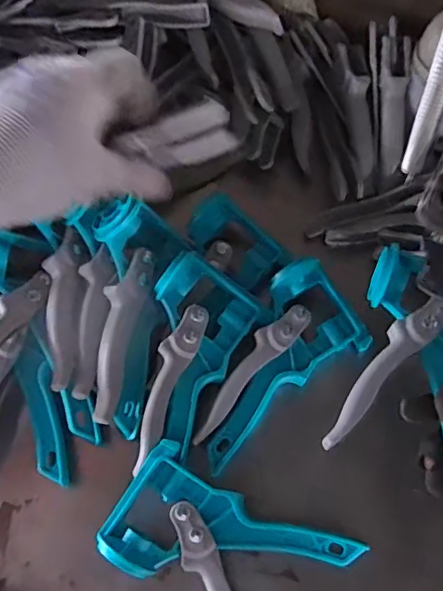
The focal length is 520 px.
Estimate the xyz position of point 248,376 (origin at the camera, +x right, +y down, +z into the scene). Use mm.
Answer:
(21, 62, 385)

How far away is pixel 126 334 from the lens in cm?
39.0

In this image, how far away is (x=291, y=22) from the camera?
501mm

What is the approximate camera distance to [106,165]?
0.319 meters

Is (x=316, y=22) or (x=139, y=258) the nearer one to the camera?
(x=139, y=258)

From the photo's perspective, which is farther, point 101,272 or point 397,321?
point 101,272

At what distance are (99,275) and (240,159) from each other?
0.178 metres

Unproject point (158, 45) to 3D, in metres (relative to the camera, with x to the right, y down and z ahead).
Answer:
(-0.051, -0.210, 0.497)

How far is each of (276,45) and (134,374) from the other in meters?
0.300

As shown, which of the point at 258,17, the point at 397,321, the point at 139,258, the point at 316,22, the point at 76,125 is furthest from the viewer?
the point at 316,22

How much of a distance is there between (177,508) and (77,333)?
0.479 feet

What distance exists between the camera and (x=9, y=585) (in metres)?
0.354

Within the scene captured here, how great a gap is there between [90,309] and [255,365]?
128mm

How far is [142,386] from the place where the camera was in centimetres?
39.4

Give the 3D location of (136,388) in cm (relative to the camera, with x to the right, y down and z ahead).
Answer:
(-6.3, 7.2, 39.2)

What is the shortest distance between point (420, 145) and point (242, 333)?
19.0cm

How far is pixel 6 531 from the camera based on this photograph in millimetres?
372

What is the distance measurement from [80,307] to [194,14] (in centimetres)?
26.6

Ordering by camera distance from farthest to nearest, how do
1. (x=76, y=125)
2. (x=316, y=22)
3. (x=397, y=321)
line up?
(x=316, y=22) → (x=397, y=321) → (x=76, y=125)

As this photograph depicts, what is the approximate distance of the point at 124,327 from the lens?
38.9 centimetres

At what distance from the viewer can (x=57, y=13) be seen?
505mm

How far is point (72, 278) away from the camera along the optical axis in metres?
0.406

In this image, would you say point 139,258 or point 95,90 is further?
point 139,258
